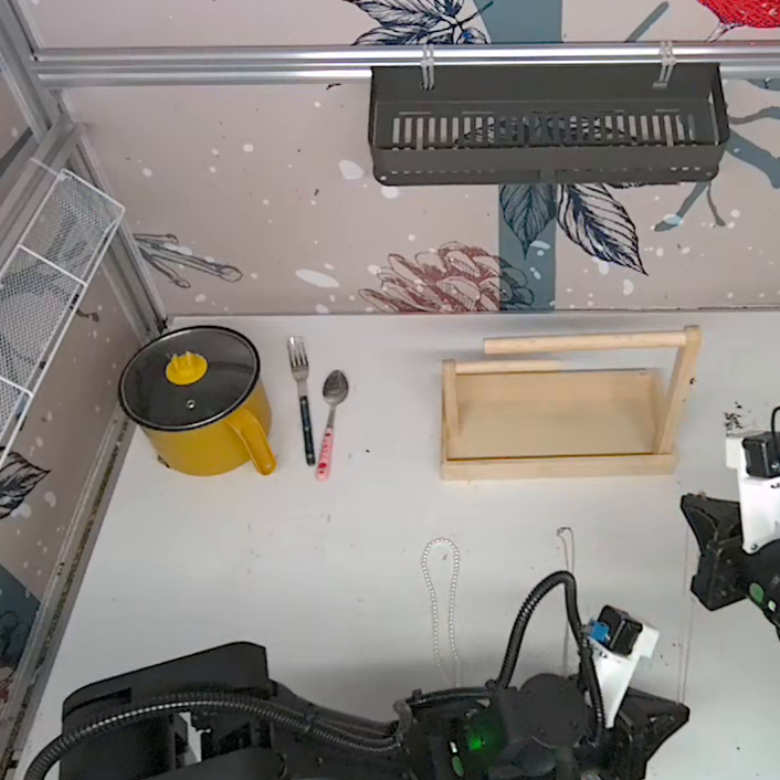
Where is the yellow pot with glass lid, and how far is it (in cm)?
(202, 399), 97.6 cm
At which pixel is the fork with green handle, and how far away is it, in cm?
(296, 347), 117.8 cm
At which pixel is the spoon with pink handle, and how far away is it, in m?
(336, 386), 1.130 m
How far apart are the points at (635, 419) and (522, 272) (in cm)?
29.2
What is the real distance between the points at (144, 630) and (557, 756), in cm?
56.9
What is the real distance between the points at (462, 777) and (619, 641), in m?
0.17
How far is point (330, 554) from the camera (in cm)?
98.2
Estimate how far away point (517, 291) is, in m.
1.24
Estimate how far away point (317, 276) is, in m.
1.22
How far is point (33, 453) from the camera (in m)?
0.98
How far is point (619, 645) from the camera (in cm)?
67.2
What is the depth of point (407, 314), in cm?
126.7
